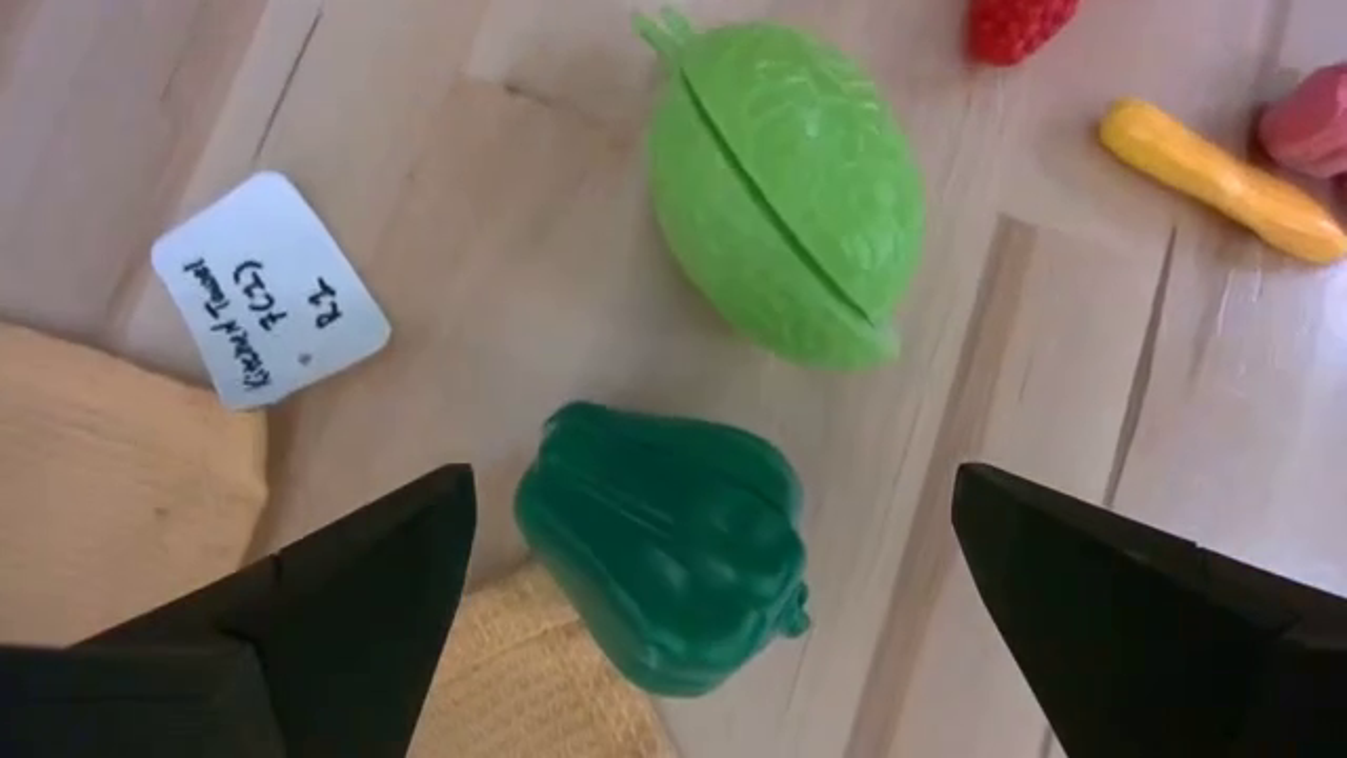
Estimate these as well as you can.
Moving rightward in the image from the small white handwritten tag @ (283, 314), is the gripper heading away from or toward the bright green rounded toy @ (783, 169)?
toward
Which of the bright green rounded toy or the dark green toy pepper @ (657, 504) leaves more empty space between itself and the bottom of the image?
the bright green rounded toy
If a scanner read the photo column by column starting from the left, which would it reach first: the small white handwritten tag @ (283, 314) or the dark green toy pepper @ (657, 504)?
the small white handwritten tag
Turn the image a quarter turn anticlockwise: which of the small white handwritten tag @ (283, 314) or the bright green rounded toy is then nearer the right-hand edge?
the small white handwritten tag
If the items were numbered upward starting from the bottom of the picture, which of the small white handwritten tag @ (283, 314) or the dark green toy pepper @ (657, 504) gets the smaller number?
the dark green toy pepper
